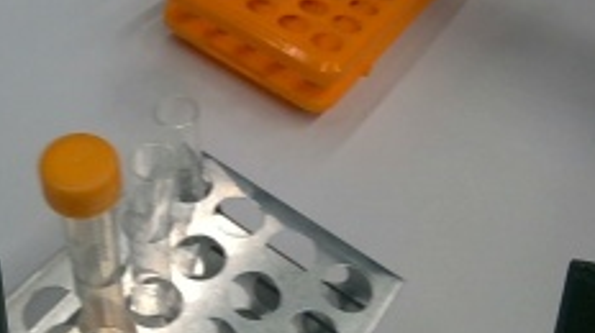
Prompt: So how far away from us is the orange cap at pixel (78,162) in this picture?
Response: 14.3cm.

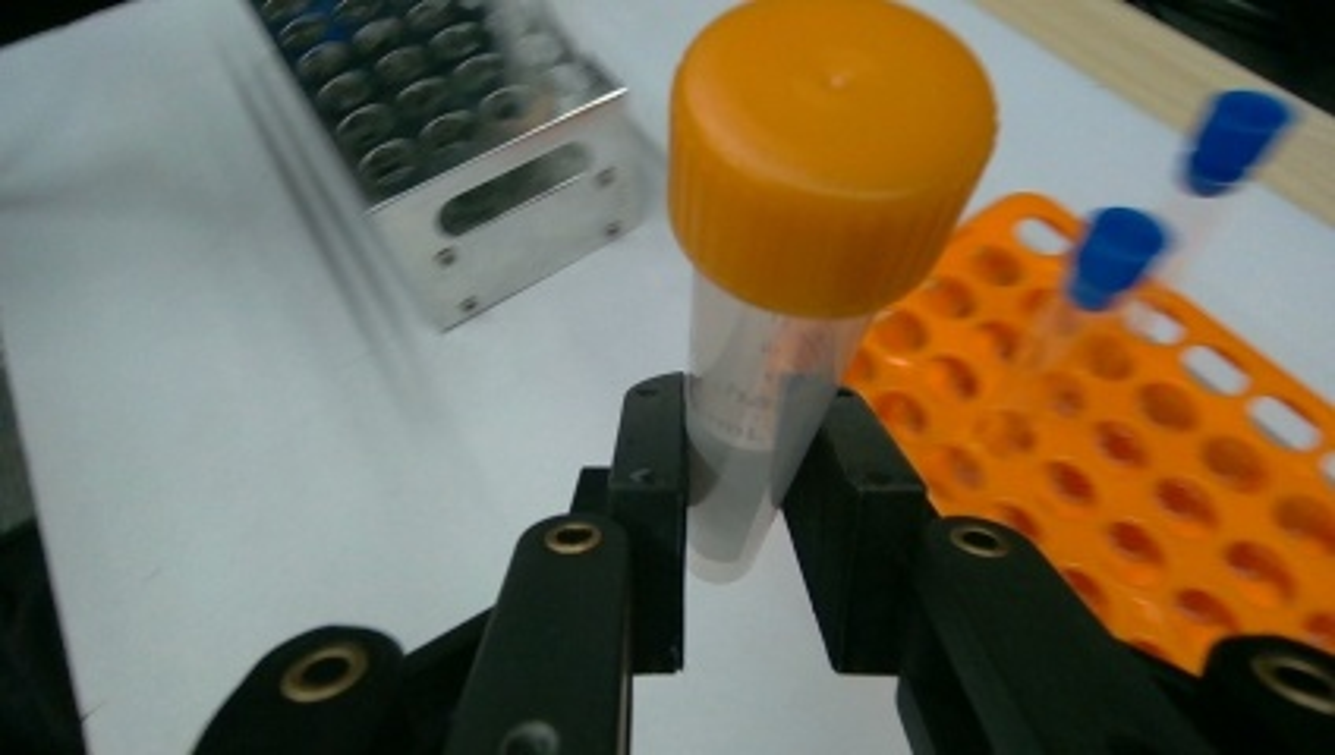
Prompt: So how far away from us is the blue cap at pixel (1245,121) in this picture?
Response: 14.9cm.

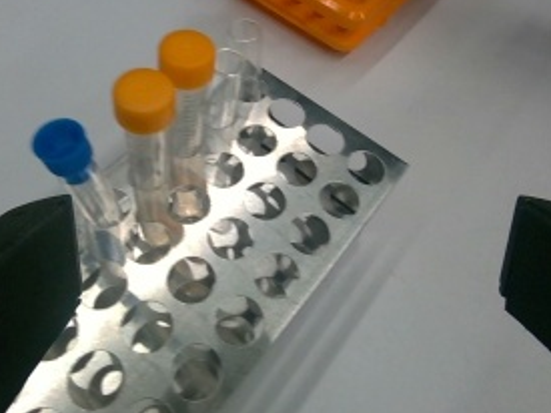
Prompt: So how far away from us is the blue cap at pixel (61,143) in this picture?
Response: 13.4cm.

